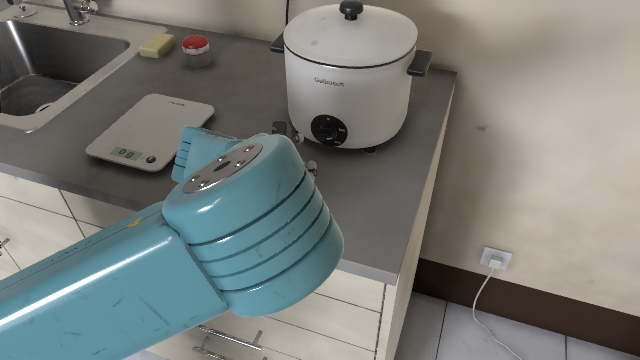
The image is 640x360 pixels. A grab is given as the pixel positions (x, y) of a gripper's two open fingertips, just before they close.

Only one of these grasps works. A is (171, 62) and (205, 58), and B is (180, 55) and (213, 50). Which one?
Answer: B

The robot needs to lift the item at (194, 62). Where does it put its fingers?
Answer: [[178, 53], [215, 50]]

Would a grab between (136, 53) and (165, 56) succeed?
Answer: Yes

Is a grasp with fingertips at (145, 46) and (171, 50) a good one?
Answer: Yes

